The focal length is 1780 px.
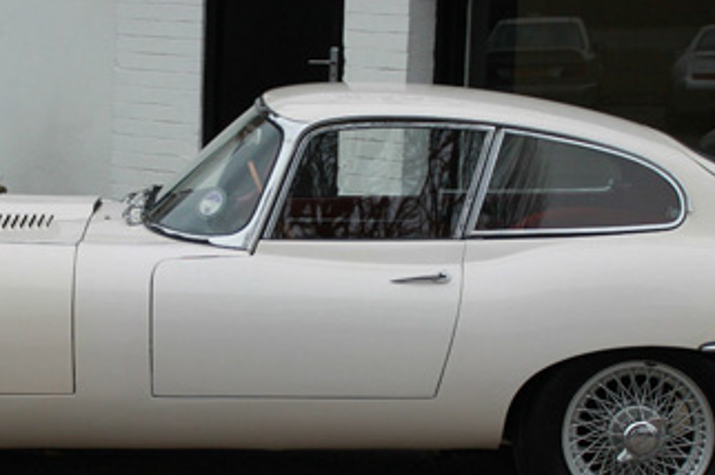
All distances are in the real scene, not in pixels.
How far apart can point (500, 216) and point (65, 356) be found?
1486 mm

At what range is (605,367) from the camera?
5715 millimetres

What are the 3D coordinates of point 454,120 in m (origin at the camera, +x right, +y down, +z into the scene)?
(0.32, -0.39, 5.96)

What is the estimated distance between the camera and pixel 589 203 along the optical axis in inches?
232

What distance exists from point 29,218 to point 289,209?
1.00 m

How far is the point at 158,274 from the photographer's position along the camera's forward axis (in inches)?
223

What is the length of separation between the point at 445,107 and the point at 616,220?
68 cm

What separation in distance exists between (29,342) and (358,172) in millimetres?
1219

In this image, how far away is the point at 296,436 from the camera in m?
5.74

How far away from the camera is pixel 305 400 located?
5.68 meters

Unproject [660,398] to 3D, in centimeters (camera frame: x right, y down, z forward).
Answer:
(97, 52, 578)

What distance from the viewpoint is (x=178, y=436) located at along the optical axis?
5.72m

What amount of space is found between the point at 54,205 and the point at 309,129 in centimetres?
116

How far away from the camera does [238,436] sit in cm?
573

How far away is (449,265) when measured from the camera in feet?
18.9

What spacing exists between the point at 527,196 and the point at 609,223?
279 mm

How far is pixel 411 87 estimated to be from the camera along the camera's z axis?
6.41 meters

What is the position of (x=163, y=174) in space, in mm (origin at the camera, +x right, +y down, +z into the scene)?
(-1156, -377, 10576)
